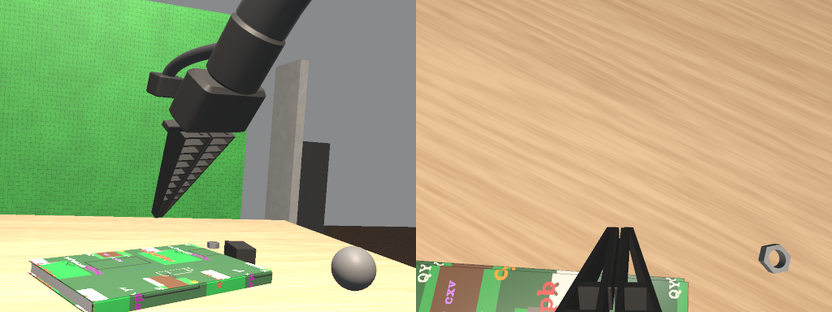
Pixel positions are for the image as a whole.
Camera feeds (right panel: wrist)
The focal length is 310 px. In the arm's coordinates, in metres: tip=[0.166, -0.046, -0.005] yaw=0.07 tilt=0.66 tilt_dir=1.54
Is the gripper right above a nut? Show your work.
Nut: pixel (782, 260)
Where the gripper would land if it went straight down: (620, 234)
Error right in the picture ≈ 0.084 m
Error up in the picture ≈ -0.012 m
Picture right, in the arm's axes = (cos(yaw), sin(yaw)) = (cos(0.07), sin(0.07)) = (0.998, 0.070)
Picture up, in the arm's axes = (-sin(yaw), cos(yaw)) = (-0.070, 0.998)
Move = error right * picture right + error up * picture up = 0.084 * (0.998, 0.070) + (-0.012) * (-0.070, 0.998) = (0.085, -0.006) m
Goal = tip + move = (0.166, -0.046) + (0.085, -0.006) = (0.251, -0.052) m
Length of the move = sqrt(0.085^2 + (-0.006)^2) = 0.085 m
Lined up (within 0.02 m)? 0.085 >= 0.02, so no
